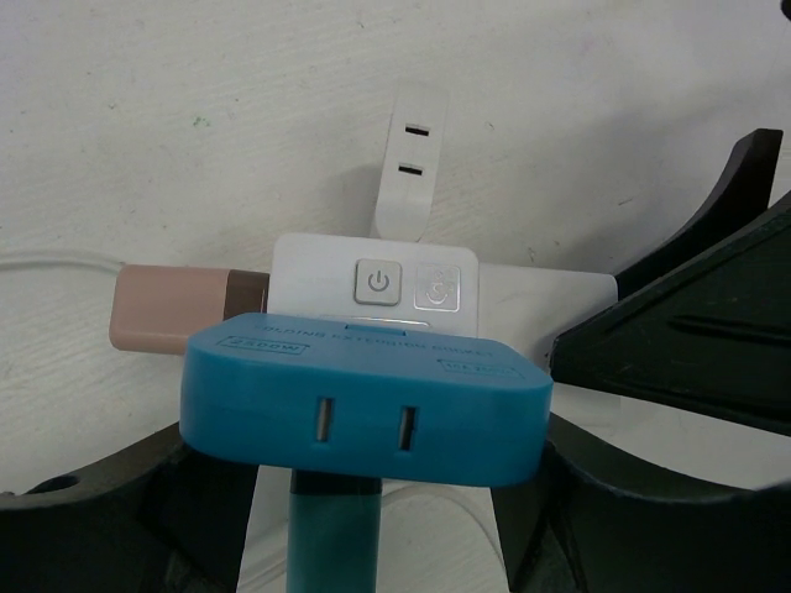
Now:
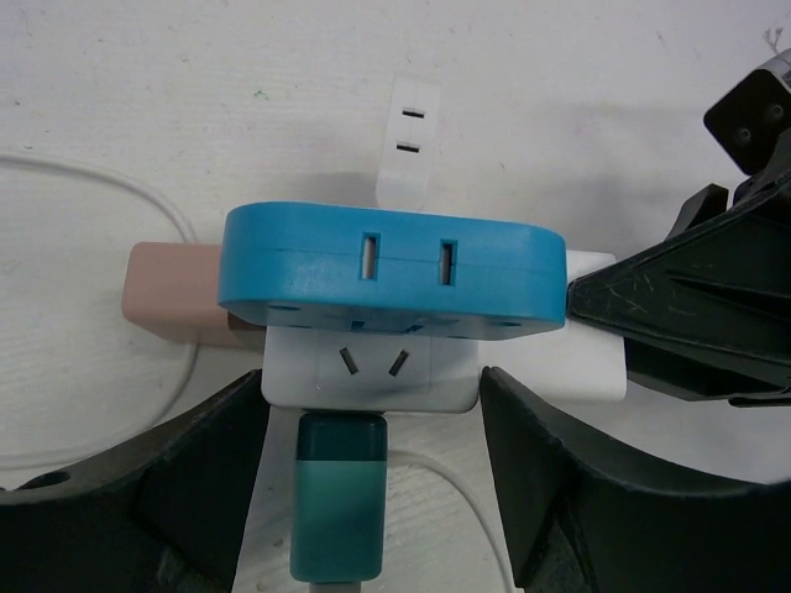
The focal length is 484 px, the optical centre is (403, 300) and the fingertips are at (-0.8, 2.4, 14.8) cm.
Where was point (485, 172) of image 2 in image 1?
[470, 138]
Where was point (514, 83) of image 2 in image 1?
[496, 13]
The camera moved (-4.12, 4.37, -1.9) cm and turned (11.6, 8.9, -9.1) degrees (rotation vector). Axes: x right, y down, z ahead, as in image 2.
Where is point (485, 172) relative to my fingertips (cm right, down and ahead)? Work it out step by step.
Same point in image 1: (470, 138)
Lens distortion: small
Corrected for the turn = (470, 138) rotated by (-11.6, -8.9, 9.1) degrees = (409, 248)
Disparity in x = 409 - 485 = -76 px
Pixels from centre = 409 - 403 = 6 px
Depth = (focal length * move right - pixels from centre * move ahead) / disparity = (484 * (-4.12) - 6 * (-1.9)) / (-76) = (-1994.08 - (-11.4)) / (-76) = -1982.68 / (-76) = 26.1 cm
Right of the camera = (x - centre x) * depth / focal length = (485 - 403) * 26.1 / 484 = 4.4 cm
Down from the camera = (y - centre y) * depth / focal length = (172 - 300) * 26.1 / 484 = -6.9 cm
From the fingertips = (right, down, depth) - fingertips = (4.4, -6.9, 26.1) - (-0.8, 2.4, 14.8) = (5.2, -9.3, 11.3) cm
Is that point where the fingertips would close? no
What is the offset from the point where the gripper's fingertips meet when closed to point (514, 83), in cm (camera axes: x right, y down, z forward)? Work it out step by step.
Same point in image 1: (496, 13)
Lens distortion: small
Corrected for the turn = (496, 13) rotated by (-11.6, -8.9, 9.1) degrees = (447, 147)
Disparity in x = 447 - 514 = -67 px
Pixels from centre = 447 - 403 = 44 px
Depth = (focal length * move right - pixels from centre * move ahead) / disparity = (484 * (-4.12) - 44 * (-1.9)) / (-67) = (-1994.08 - (-83.6)) / (-67) = -1910.48 / (-67) = 28.5 cm
Right of the camera = (x - centre x) * depth / focal length = (514 - 403) * 28.5 / 484 = 6.5 cm
Down from the camera = (y - centre y) * depth / focal length = (83 - 300) * 28.5 / 484 = -12.8 cm
From the fingertips = (right, down, depth) - fingertips = (6.5, -12.8, 28.5) - (-0.8, 2.4, 14.8) = (7.3, -15.2, 13.7) cm
Is that point where the fingertips would close? no
